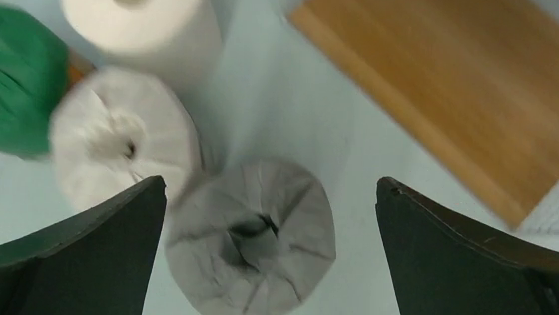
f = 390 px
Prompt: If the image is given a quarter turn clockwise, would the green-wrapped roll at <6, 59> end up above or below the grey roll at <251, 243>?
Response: above

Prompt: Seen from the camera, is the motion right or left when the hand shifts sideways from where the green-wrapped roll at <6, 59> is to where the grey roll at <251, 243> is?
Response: right

